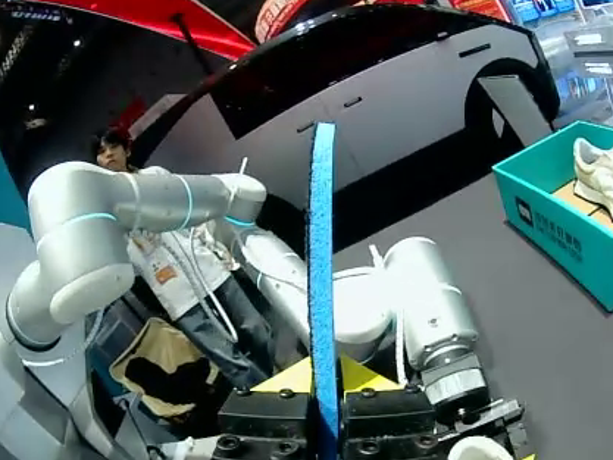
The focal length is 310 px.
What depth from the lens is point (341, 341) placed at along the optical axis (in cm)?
38.2

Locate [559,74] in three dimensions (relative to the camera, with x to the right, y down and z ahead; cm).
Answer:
(439.5, -288.0, 364.0)

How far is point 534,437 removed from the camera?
0.767 ft

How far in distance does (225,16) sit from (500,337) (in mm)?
6172

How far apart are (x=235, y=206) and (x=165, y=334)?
1686 millimetres

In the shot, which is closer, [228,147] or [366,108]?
[366,108]

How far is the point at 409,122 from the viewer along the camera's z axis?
2.355 meters

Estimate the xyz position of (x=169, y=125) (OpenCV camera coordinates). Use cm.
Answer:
(-126.8, -96.9, 257.7)

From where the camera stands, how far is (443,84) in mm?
2203

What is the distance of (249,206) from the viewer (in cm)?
63.9

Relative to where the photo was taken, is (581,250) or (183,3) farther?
(183,3)

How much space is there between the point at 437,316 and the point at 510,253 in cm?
32.0

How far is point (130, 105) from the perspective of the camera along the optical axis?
4.746 meters

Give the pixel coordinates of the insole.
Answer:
(324, 275)

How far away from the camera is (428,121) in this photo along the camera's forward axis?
2334 millimetres

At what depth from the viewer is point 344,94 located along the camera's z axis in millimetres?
2319

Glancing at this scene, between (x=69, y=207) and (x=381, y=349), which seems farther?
(x=381, y=349)

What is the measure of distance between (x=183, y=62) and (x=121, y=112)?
4.894ft
